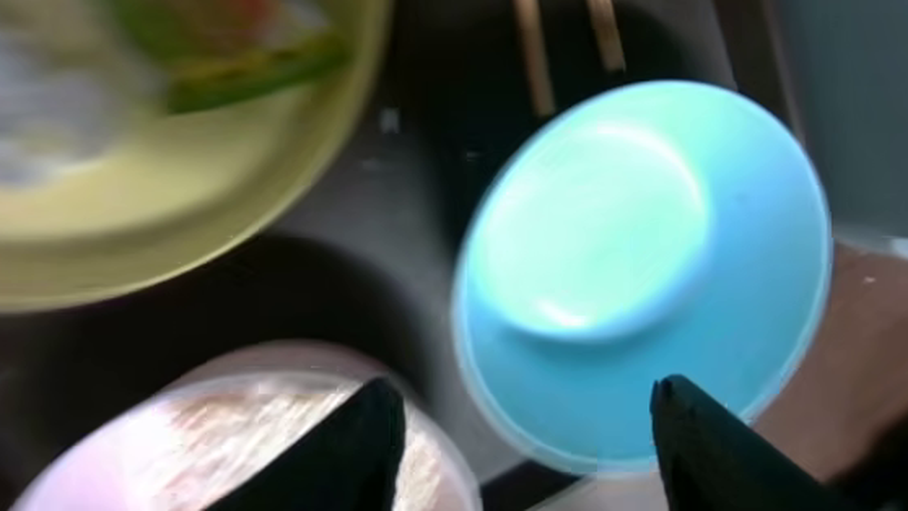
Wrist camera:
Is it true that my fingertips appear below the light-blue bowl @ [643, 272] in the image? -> Yes
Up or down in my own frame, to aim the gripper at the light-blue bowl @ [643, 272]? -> Down
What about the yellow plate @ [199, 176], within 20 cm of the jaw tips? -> Yes
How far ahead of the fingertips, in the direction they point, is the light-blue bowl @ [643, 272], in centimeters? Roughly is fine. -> 10 cm
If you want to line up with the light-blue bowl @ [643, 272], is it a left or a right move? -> Right
